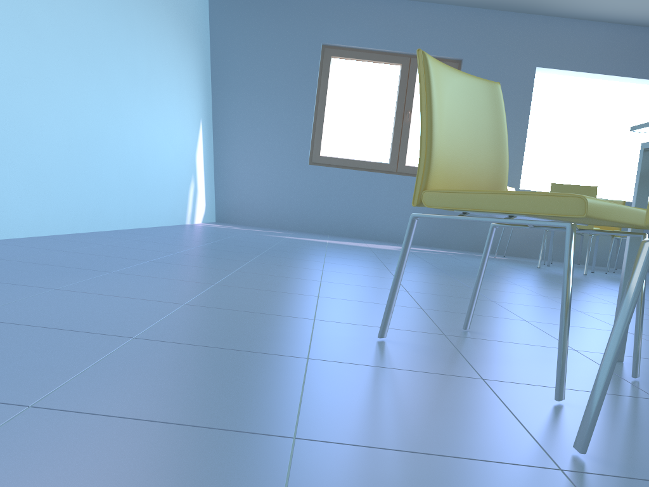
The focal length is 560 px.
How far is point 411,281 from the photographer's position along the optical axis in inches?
104

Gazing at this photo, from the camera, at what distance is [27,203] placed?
8.54 feet

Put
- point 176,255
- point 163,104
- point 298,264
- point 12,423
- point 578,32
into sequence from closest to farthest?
point 12,423
point 176,255
point 298,264
point 163,104
point 578,32

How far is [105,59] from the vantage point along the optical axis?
3.18 meters

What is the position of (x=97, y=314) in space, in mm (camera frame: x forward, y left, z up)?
(1290, 520, -164)

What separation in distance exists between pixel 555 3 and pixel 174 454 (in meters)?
5.94

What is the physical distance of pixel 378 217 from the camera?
19.5 ft

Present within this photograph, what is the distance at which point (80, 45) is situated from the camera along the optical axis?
289 centimetres

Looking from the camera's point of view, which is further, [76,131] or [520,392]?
[76,131]

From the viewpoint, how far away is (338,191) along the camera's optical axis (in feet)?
19.5

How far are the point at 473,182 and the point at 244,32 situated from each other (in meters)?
5.00

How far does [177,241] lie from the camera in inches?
128

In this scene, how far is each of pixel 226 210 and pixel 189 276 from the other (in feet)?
13.2

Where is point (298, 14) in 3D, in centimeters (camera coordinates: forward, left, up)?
(582, 27, 236)

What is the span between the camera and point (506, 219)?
3.66 feet

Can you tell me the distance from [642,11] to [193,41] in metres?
4.27

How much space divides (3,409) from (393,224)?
536 cm

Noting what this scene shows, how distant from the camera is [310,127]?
589cm

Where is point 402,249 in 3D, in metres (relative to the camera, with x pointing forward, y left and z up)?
(1.32, -0.18, -0.01)

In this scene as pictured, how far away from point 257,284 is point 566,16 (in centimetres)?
521

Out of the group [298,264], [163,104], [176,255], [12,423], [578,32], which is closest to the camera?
[12,423]

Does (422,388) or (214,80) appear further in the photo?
(214,80)
